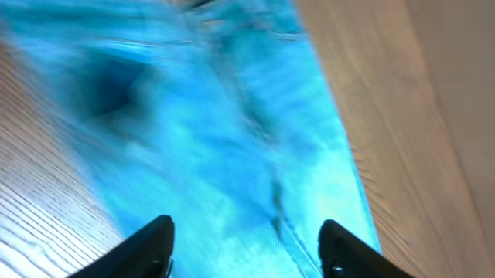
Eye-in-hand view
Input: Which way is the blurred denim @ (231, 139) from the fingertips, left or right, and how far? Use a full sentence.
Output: I need to move sideways to line up with the blurred denim @ (231, 139), and the move is 1.0 inches to the left.
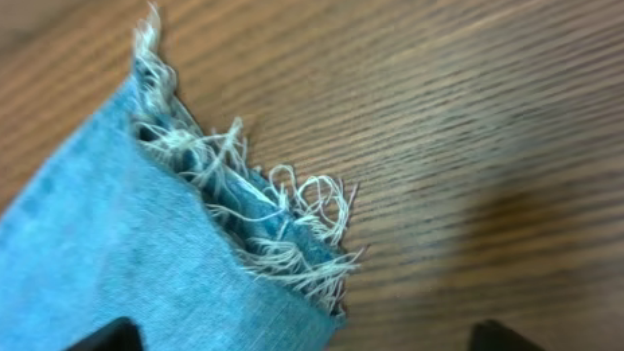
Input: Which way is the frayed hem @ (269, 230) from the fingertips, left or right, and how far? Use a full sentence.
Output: I need to move sideways to line up with the frayed hem @ (269, 230), and the move is 0.5 inches to the left.
